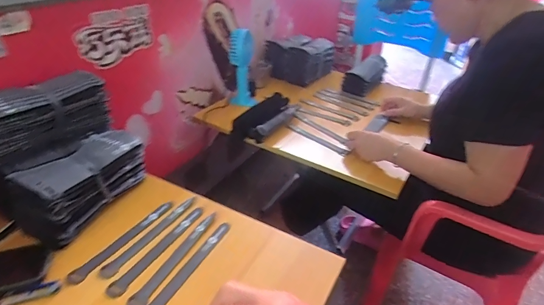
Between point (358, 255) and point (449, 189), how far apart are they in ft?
1.77

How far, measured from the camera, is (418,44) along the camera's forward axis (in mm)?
1404

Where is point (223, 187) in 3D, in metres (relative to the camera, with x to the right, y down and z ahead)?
(-0.225, 0.161, 1.585)

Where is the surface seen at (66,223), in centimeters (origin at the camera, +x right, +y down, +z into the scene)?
(-31.9, 11.1, 53.6)

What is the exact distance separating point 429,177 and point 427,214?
8.2 centimetres

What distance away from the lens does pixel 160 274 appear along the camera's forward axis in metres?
0.51

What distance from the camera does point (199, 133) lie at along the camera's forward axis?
106.8 centimetres

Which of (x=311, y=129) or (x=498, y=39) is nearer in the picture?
(x=498, y=39)

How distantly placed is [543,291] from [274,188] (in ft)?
3.26

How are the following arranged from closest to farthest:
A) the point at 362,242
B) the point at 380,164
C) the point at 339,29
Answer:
1. the point at 380,164
2. the point at 362,242
3. the point at 339,29

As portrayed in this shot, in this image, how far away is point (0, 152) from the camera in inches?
21.04

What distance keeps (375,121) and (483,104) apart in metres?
0.29

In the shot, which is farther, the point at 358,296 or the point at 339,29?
the point at 339,29

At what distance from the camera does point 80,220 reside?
1.822ft

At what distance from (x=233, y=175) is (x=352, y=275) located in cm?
66.8

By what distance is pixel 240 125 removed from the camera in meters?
1.10

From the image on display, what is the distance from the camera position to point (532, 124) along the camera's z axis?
0.87 m

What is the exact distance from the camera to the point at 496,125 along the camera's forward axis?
33.29 inches

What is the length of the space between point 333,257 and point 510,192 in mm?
359

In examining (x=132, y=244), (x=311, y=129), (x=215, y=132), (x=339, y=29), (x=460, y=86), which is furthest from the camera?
(x=339, y=29)

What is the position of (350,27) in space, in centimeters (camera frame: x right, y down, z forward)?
(41.1, -65.8, 181.3)

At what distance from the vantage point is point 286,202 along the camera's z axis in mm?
989

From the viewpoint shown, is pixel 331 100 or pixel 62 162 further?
pixel 331 100
